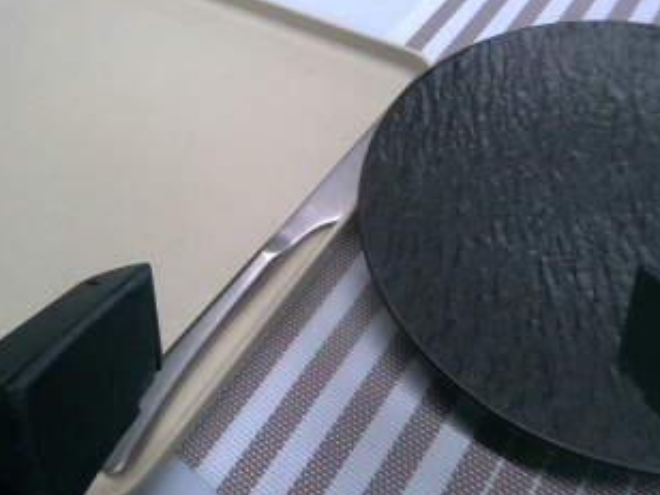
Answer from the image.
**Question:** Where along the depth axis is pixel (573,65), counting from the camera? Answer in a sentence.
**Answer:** From where the picture was taken, pixel (573,65) is about 9 in away.

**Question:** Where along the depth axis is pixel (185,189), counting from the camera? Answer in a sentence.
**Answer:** From where the picture was taken, pixel (185,189) is about 10 in away.

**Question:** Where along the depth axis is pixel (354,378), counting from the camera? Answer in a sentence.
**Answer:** From where the picture was taken, pixel (354,378) is about 7 in away.

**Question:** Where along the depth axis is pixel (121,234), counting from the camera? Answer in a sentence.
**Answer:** From where the picture was taken, pixel (121,234) is about 9 in away.

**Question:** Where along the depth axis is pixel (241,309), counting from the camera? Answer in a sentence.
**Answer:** From where the picture was taken, pixel (241,309) is about 8 in away.

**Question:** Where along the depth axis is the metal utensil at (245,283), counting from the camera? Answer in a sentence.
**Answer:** From where the picture was taken, the metal utensil at (245,283) is about 9 in away.

